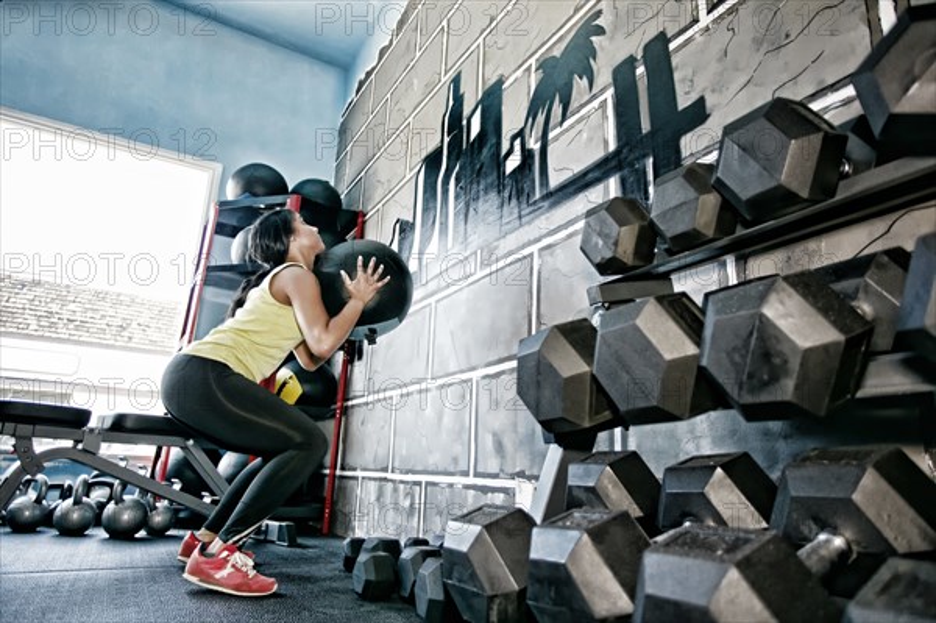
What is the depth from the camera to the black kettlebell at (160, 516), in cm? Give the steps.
Edges: (159, 500), (159, 537)
Actual span across the line of sight ≈ 14.2 cm
Span in pixels = 537 - 500 = 37 px
Focal length ≈ 570 px
Depth = focal length · actual span / span in pixels = 570 · 14.2 / 37 = 218.8 cm
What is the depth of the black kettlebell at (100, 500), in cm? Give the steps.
Edges: (103, 474), (95, 525)
Actual span across the line of sight ≈ 22.2 cm
Span in pixels = √((103 - 95)² + (525 - 474)²) = 52 px
Depth = focal length · actual span / span in pixels = 570 · 22.2 / 52 = 243.3 cm
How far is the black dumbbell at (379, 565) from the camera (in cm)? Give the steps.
Edges: (376, 536), (376, 601)
Actual span across the line of sight ≈ 12.7 cm
Span in pixels = 601 - 536 = 65 px
Depth = focal length · actual span / span in pixels = 570 · 12.7 / 65 = 111.4 cm
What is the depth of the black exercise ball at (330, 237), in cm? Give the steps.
Edges: (320, 237), (345, 237)
Actual span across the line of sight ≈ 12.8 cm
Span in pixels = 345 - 320 = 25 px
Depth = focal length · actual span / span in pixels = 570 · 12.8 / 25 = 291.8 cm
